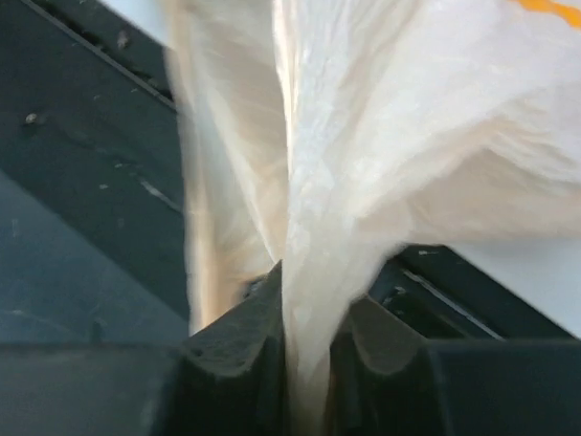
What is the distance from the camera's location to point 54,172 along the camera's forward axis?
39.2 cm

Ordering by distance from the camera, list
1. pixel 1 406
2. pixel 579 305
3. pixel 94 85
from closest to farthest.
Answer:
pixel 1 406 → pixel 579 305 → pixel 94 85

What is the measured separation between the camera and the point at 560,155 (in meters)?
0.26

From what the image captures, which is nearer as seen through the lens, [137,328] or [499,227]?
[499,227]

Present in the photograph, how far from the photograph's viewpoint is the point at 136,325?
0.38 meters

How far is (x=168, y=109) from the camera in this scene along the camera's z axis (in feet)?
1.19

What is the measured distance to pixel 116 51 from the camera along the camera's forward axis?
1.227 ft

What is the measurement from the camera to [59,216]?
1.294ft

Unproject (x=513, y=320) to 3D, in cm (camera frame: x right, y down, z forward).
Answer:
(15.3, 7.0, 30.1)

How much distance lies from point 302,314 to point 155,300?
0.29 metres

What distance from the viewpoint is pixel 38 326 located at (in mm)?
409

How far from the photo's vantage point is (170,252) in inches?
14.43

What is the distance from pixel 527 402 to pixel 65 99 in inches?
16.73

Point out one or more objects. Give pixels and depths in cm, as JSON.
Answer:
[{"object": "black rail", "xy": [36, 118], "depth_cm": 39.5}]

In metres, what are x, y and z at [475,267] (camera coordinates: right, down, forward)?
(0.128, 0.034, 0.306)

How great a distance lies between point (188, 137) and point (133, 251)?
103 mm

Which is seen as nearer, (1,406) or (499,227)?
(1,406)

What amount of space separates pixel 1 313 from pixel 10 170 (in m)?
0.13
